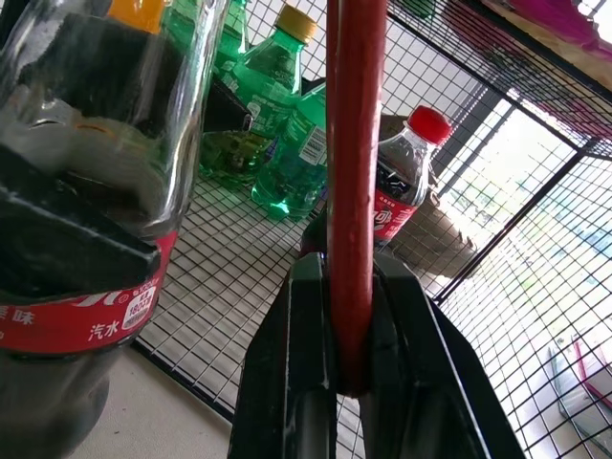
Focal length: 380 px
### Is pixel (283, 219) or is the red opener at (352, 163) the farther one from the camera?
pixel (283, 219)

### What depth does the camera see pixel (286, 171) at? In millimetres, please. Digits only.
322

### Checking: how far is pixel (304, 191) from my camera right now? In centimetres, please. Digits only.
32.7

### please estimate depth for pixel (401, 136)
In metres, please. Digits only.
0.263

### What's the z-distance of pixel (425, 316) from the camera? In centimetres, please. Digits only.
6.7

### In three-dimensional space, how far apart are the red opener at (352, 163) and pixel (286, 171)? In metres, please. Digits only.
0.265

